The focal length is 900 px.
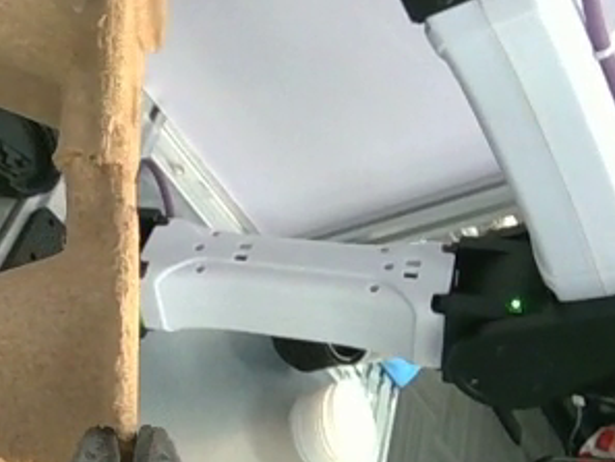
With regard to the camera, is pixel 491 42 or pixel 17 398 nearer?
pixel 17 398

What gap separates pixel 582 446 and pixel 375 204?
140.96 inches

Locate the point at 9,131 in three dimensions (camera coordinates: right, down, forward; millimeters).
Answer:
(-236, -80, 690)

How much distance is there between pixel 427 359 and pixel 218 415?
0.363 m

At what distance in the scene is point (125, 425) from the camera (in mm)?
139

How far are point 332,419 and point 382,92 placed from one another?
1.083 feet

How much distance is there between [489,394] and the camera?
1.773 feet

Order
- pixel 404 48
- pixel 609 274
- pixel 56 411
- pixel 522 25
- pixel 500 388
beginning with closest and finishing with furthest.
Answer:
pixel 56 411, pixel 522 25, pixel 609 274, pixel 500 388, pixel 404 48

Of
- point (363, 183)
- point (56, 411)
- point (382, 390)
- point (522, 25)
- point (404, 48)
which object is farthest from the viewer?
point (382, 390)

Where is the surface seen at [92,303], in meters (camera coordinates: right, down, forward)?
(-0.036, 0.012, 0.146)

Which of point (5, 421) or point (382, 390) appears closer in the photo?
point (5, 421)

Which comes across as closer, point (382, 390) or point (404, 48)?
point (404, 48)

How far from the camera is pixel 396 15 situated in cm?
79.5

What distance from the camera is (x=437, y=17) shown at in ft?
1.343

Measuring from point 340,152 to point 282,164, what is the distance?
62 mm

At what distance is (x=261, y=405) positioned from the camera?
92.2cm

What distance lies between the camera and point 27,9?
0.508 ft

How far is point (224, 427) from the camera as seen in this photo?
85.7 centimetres

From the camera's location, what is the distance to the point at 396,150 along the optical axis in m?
0.892

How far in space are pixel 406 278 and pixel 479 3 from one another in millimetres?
186

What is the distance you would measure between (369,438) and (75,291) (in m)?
0.848

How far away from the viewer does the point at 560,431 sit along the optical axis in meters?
4.300

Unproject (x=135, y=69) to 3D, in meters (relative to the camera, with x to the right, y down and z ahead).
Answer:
(-0.030, -0.028, 0.155)
